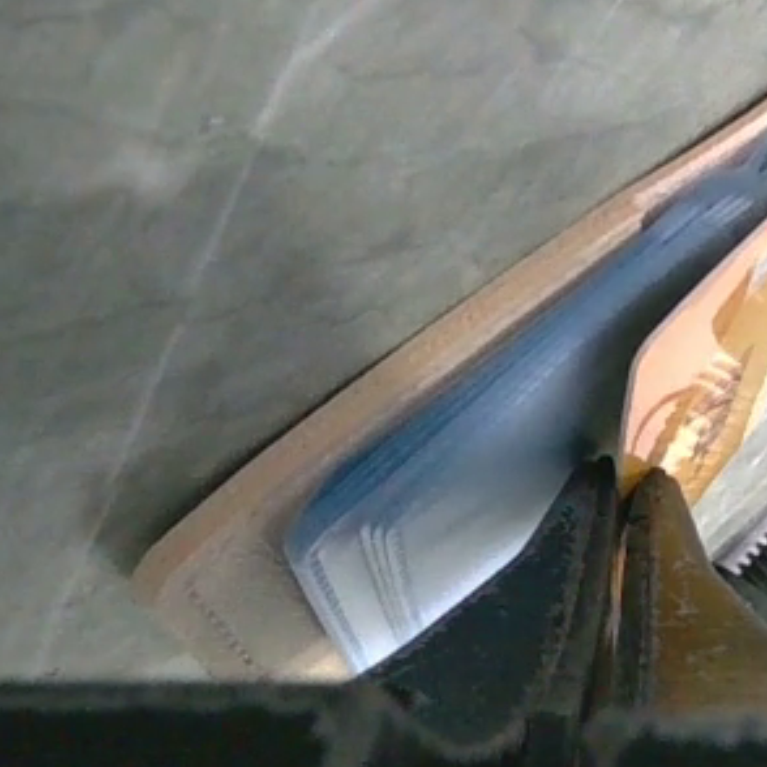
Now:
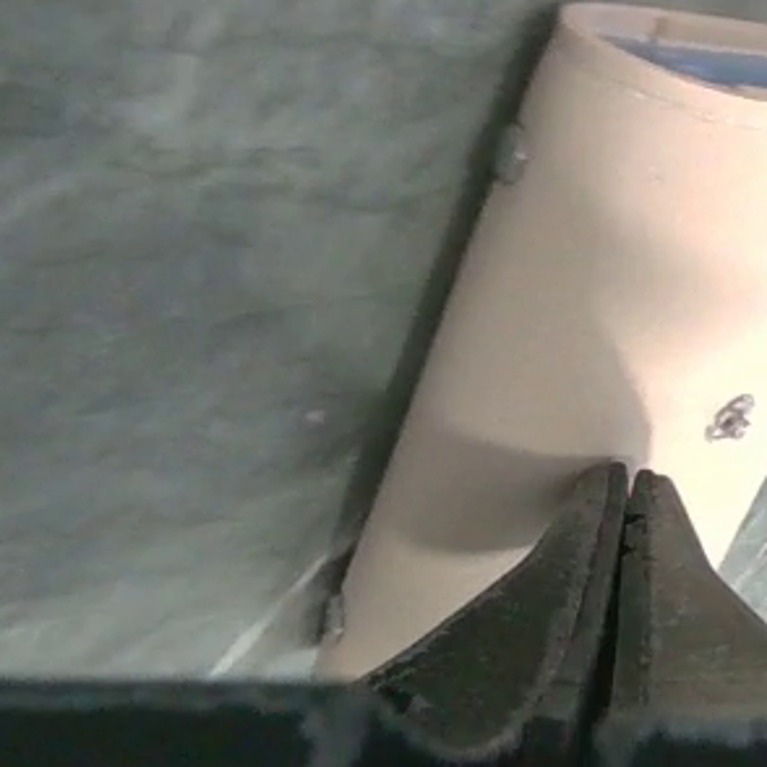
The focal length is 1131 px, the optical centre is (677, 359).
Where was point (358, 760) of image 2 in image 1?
on the gripper
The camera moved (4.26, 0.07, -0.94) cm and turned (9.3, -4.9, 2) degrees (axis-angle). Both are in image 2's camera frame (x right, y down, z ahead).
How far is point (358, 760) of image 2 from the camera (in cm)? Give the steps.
In image 1: it moves with the camera, so can't triangulate
Estimated depth ≈ 3.5 cm
